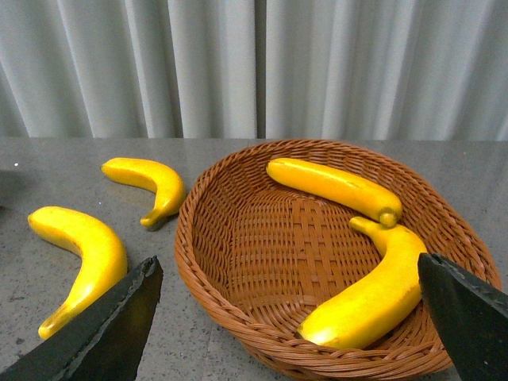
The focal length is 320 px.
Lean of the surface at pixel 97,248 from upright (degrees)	88 degrees
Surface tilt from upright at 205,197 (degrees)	22 degrees
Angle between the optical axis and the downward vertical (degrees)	61 degrees
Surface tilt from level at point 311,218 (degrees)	2 degrees
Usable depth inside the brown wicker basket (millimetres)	57mm
